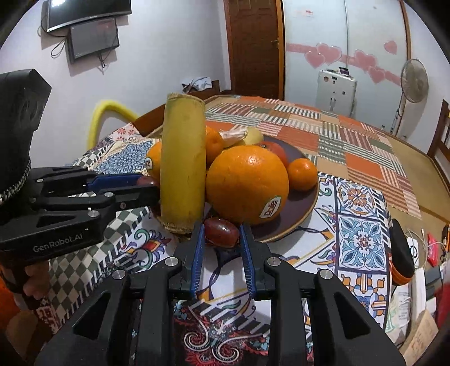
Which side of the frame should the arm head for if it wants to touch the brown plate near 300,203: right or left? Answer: Right
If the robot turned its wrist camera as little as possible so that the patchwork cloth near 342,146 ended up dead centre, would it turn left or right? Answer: Right
